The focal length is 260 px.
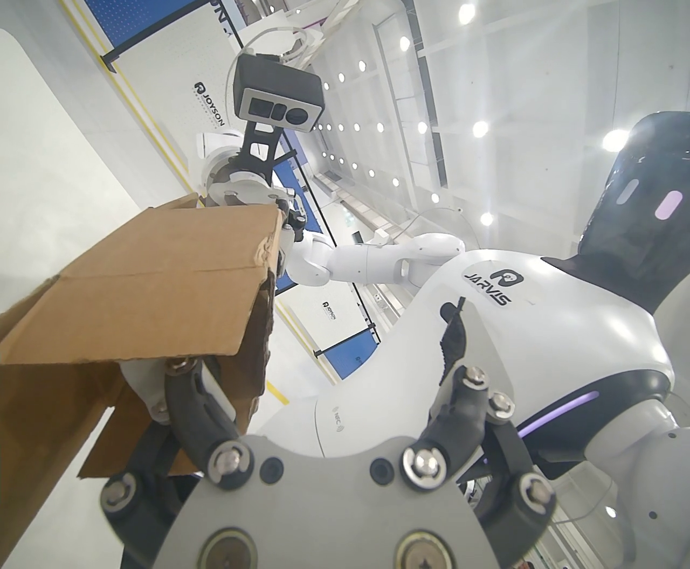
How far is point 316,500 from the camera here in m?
0.053

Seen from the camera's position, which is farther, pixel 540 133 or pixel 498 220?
pixel 498 220

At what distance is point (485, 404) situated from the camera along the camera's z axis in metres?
0.073

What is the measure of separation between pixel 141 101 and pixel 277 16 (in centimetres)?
378.9

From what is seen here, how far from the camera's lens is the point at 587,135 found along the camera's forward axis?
297.9cm

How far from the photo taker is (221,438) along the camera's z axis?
0.217 feet

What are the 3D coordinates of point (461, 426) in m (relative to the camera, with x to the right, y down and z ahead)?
(0.035, 0.036, 0.066)

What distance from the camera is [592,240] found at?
34.8cm

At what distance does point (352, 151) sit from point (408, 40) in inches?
116.96

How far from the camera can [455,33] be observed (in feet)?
11.598

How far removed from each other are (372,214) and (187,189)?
532.4cm

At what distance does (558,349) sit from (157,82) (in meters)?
3.274

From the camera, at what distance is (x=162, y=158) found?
2.382 m

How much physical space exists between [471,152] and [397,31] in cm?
249.3

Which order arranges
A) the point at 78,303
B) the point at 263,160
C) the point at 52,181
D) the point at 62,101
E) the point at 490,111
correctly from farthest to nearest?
1. the point at 490,111
2. the point at 62,101
3. the point at 52,181
4. the point at 263,160
5. the point at 78,303

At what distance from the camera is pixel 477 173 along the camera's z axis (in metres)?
4.656

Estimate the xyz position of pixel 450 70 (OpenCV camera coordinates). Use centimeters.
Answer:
(197.1, -357.1, 399.6)

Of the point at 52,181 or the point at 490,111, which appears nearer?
the point at 52,181

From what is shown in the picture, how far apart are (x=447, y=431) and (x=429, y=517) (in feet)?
0.070

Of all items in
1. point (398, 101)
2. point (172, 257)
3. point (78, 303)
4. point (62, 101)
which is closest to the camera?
point (78, 303)

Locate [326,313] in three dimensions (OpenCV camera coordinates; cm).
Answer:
(-4.5, 37.4, 392.8)

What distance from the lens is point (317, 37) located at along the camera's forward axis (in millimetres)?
4860

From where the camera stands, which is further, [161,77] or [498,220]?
[498,220]
